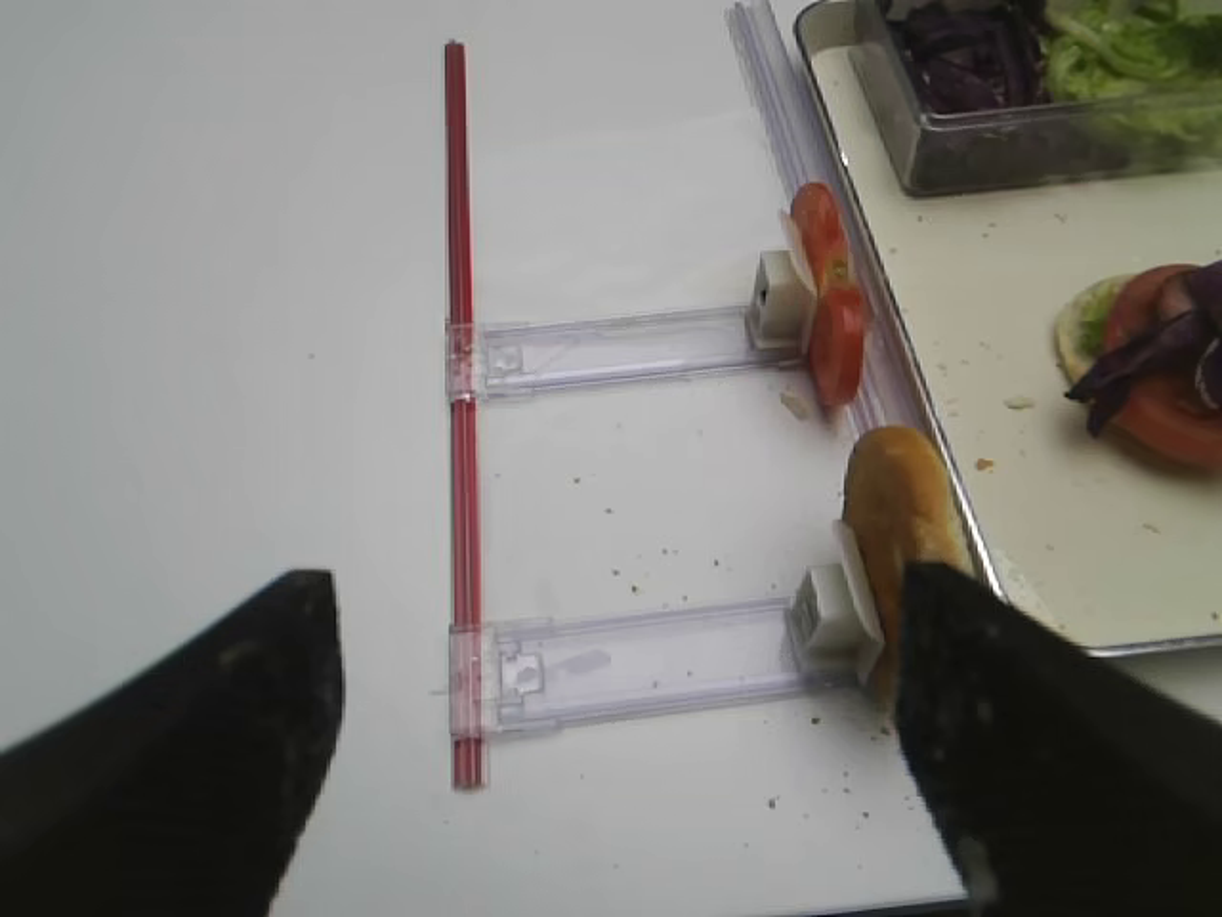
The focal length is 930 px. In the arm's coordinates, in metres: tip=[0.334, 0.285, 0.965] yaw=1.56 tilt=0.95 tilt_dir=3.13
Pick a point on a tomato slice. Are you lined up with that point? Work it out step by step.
Tomato slice: at (837, 333)
Where the gripper would land if lowered vertically: (607, 867)
Offset right in the image ≈ 0.085 m
Offset up in the image ≈ 0.172 m
Image right, in the arm's axes = (cos(yaw), sin(yaw)) = (cos(1.56), sin(1.56)) = (0.011, 1.000)
Image up, in the arm's axes = (-sin(yaw), cos(yaw)) = (-1.000, 0.011)
Move = offset right · image right + offset up · image up = 0.085 · (0.011, 1.000) + 0.172 · (-1.000, 0.011) = (-0.171, 0.087) m
Target = tip + move = (0.334, 0.285) + (-0.171, 0.087) = (0.163, 0.372) m
Distance to move = √((-0.171)² + 0.087²) = 0.192 m
Lined up (within 0.02 m)? 0.192 ≥ 0.02, so no
